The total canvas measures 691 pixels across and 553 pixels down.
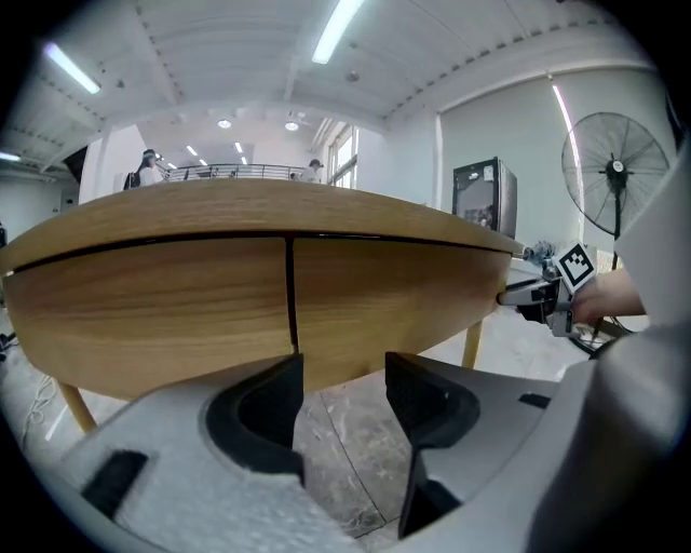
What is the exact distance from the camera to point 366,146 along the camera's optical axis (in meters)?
3.306

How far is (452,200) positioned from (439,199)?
1254 millimetres

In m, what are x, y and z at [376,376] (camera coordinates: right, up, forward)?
(0.106, -0.341, 0.483)

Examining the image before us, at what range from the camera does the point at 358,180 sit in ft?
12.479

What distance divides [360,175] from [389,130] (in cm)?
133.3

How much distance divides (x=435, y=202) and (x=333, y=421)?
2617 millimetres

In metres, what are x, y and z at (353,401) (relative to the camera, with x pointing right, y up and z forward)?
(0.026, -0.361, 0.391)

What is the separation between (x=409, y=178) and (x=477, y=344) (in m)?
2.811

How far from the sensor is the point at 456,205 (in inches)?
42.43

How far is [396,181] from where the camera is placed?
104.47 inches

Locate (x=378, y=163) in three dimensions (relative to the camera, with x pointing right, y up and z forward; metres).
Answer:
(0.726, 2.353, 3.039)

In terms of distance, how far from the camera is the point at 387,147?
272.9 centimetres

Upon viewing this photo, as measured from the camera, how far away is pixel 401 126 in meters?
2.280

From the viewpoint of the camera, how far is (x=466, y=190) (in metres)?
0.960

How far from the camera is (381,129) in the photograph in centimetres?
256.5

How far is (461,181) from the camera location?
0.986 metres
